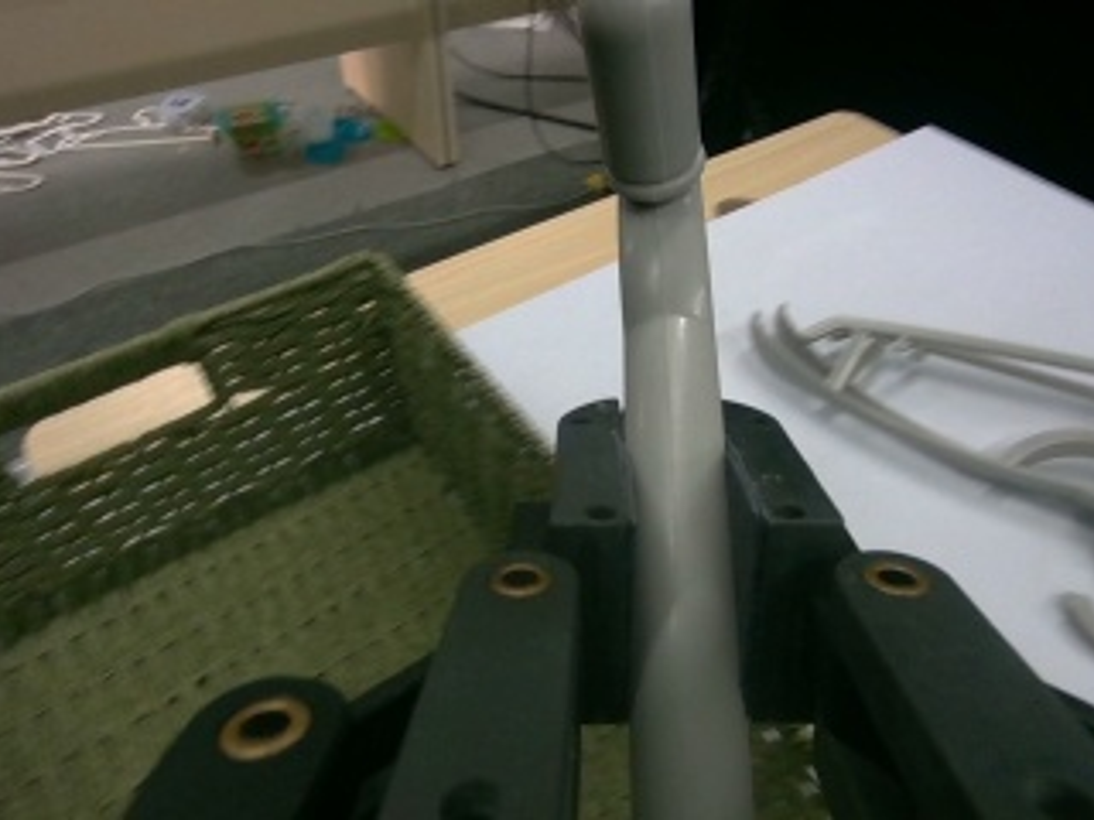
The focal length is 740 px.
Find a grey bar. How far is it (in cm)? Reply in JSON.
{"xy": [671, 514], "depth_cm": 9.3}
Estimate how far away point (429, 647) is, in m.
0.347
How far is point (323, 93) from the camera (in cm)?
218.2
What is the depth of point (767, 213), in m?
0.618
